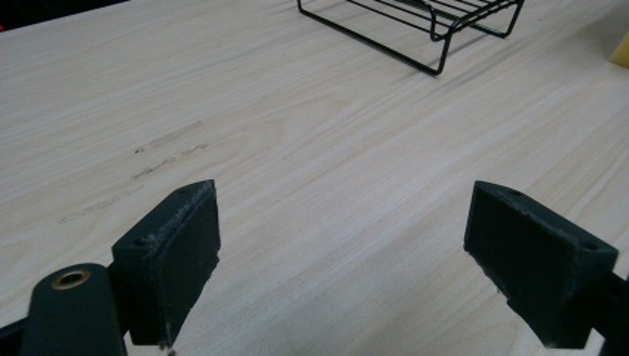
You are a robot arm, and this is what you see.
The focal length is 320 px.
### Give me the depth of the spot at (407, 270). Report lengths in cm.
16.2 centimeters

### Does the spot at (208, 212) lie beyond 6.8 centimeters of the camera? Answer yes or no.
Yes

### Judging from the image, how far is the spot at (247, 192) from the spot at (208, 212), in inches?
4.4 inches

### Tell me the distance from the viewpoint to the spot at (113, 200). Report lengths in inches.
7.9 inches

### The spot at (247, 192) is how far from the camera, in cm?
20.0 centimeters

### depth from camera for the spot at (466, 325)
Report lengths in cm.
14.3 centimeters

